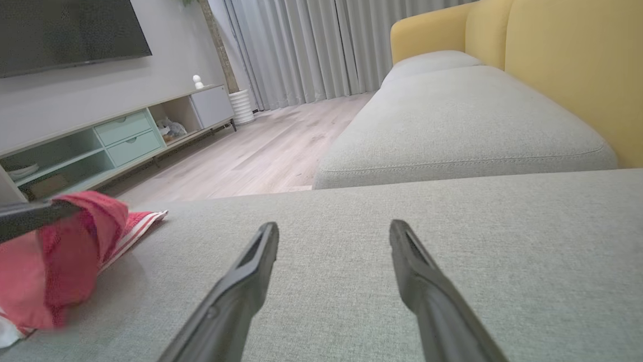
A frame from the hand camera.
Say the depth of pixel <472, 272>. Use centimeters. About 19.6 centimeters.
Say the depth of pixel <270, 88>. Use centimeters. About 386.0 centimeters.
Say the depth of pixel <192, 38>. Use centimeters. About 307.7 centimeters.
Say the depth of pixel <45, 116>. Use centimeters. About 181.2 centimeters.
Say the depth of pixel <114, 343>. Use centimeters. About 21.6 centimeters.
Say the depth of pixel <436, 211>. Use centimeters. About 28.1 centimeters.
